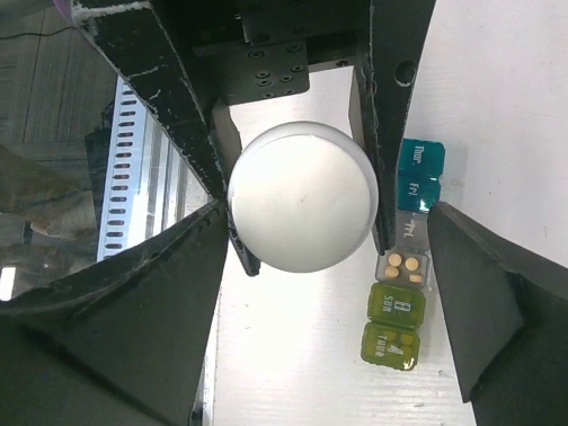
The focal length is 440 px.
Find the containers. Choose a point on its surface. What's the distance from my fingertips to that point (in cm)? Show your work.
Where the fingertips would meet: pixel (328, 210), depth ≈ 14.9 cm
Containers: pixel (396, 303), depth ≈ 32.7 cm
Ahead = object depth − fingertip depth = 32.7 − 14.9 = 17.8 cm
Right of the fingertips ≈ 4.9 cm
Down from the fingertips ≈ 9.1 cm
Distance = √(ahead² + right² + down²) = √(17.8² + 4.9² + 9.1²) = 20.6 cm
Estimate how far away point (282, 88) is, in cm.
19.6
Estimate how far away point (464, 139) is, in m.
0.366
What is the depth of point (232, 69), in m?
0.173
